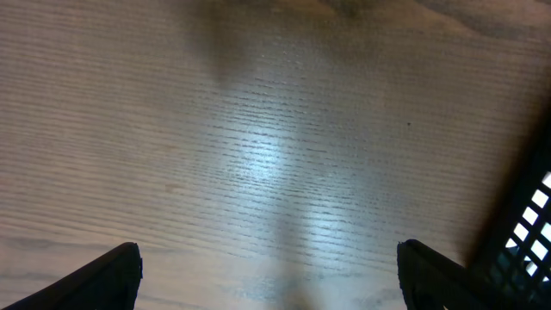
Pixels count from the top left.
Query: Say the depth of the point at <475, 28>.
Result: 14.8 cm.
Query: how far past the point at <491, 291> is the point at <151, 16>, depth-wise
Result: 9.3 cm.
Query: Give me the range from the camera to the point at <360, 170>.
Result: 18.6 cm.
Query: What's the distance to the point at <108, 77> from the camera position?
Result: 16.9 cm.
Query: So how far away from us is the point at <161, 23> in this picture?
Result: 15.5 cm.
